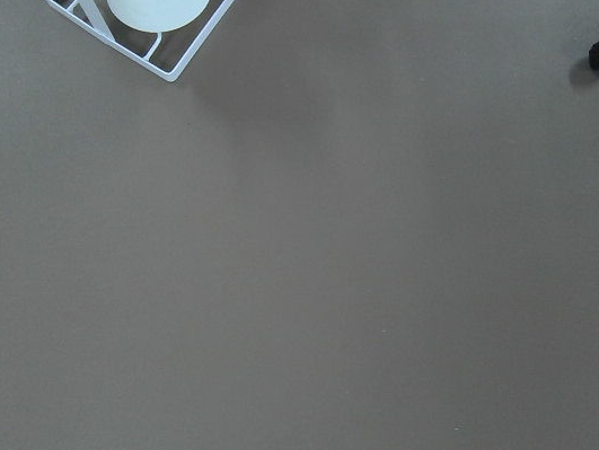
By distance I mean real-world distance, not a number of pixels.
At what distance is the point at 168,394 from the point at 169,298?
0.072 meters

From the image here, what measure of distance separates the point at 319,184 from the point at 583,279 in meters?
0.231

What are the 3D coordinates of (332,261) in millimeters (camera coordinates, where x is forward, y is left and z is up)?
(426, -26, -29)

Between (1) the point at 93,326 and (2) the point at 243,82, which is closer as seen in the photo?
(1) the point at 93,326

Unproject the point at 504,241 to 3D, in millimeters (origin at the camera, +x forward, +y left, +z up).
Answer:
(437, -170, -14)

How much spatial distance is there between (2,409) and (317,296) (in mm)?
252

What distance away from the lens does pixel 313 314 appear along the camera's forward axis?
1.370 ft

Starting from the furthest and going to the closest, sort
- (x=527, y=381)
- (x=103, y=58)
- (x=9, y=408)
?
(x=103, y=58)
(x=527, y=381)
(x=9, y=408)

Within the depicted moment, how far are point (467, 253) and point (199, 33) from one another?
0.969 feet

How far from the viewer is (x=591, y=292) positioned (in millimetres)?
434

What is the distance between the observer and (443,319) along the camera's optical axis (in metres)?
0.423

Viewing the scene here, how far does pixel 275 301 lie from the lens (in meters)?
0.417

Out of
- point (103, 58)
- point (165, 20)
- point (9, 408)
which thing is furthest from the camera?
point (103, 58)

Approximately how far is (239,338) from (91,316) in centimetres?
11.6

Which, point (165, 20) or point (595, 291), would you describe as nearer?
point (165, 20)

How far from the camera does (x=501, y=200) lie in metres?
0.444

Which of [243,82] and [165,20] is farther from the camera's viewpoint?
[243,82]

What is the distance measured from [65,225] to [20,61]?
0.149 m

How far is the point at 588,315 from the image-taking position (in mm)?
431

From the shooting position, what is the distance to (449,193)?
44.2cm

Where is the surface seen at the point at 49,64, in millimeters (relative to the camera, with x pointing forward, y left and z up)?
(441, 213, 136)

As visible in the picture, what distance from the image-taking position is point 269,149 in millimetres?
439

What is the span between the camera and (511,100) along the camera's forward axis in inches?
18.12
